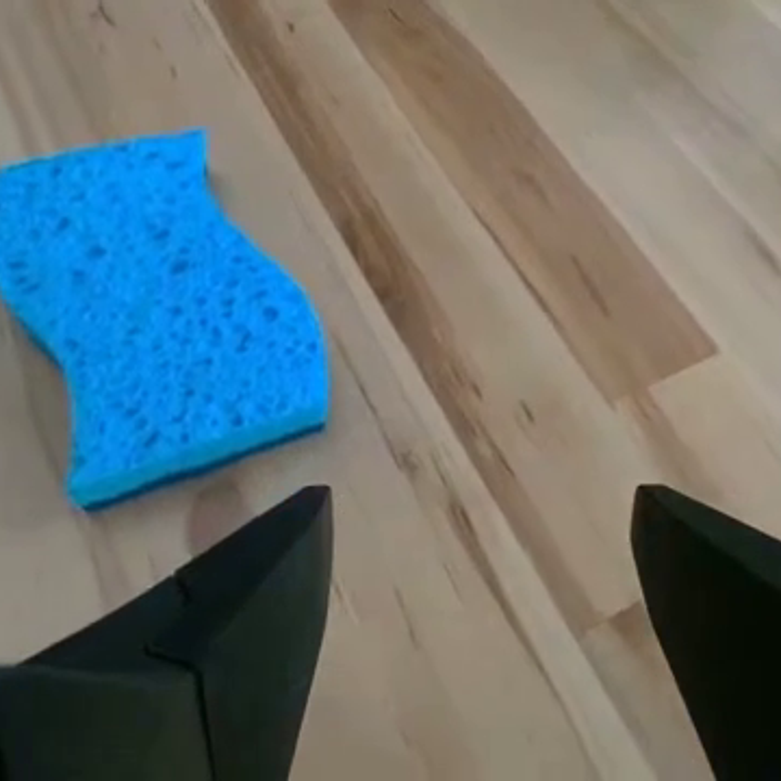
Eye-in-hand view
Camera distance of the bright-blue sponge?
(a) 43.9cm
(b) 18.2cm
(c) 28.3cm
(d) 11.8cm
(b) 18.2cm
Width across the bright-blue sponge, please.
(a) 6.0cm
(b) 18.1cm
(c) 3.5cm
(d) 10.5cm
(a) 6.0cm
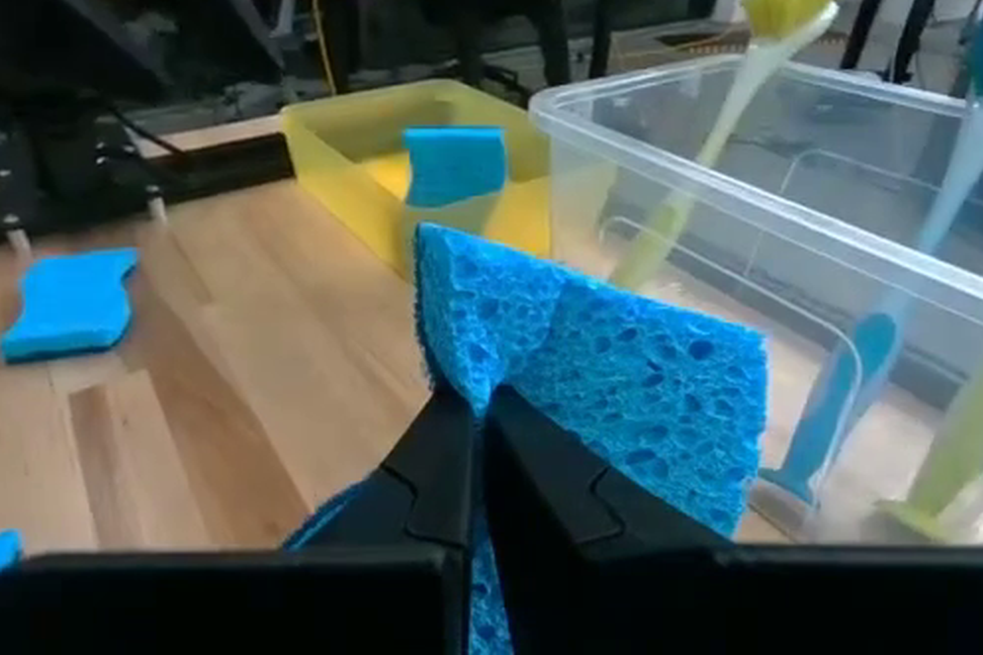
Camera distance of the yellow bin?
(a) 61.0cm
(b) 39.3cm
(a) 61.0cm
